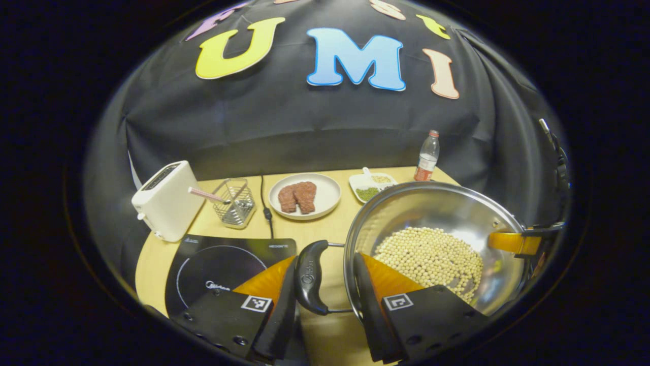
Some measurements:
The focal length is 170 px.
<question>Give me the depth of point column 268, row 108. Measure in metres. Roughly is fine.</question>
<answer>0.43 m</answer>
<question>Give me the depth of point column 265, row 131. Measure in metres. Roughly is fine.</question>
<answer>0.48 m</answer>
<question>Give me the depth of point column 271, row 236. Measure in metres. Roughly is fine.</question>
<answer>0.31 m</answer>
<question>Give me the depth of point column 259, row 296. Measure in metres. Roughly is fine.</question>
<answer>0.07 m</answer>
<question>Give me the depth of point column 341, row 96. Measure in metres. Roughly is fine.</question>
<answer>0.45 m</answer>
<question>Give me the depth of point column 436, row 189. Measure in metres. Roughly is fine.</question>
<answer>0.20 m</answer>
